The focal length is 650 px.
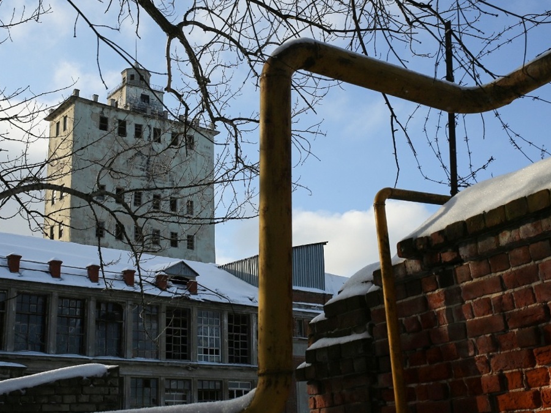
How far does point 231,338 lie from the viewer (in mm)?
29213

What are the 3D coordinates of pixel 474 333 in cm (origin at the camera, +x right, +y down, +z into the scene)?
(91, 58, 299)

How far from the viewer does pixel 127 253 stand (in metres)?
30.9

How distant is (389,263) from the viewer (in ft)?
11.0

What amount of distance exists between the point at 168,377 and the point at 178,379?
597 mm

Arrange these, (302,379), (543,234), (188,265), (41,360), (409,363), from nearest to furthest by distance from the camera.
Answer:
(543,234) < (409,363) < (302,379) < (41,360) < (188,265)

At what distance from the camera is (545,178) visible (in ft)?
9.23

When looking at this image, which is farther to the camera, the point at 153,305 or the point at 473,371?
the point at 153,305

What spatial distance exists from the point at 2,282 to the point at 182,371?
26.3 ft

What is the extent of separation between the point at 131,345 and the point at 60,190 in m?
21.1

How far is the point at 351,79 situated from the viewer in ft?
11.3

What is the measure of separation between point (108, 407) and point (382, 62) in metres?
6.26

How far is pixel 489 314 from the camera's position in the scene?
294 cm

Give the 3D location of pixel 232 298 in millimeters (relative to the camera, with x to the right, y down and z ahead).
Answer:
(-1863, 4053, 28773)

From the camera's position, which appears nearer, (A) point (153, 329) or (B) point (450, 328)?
(B) point (450, 328)

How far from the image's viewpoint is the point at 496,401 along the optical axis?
2868 mm

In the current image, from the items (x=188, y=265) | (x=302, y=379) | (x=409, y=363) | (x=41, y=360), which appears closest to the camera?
(x=409, y=363)

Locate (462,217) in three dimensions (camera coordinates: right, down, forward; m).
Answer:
(0.90, 0.05, 3.12)

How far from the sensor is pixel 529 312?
2783 mm

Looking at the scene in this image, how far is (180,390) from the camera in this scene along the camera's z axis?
26994mm

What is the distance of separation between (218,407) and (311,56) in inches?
83.3

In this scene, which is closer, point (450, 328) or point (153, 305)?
point (450, 328)

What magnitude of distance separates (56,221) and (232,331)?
2352cm
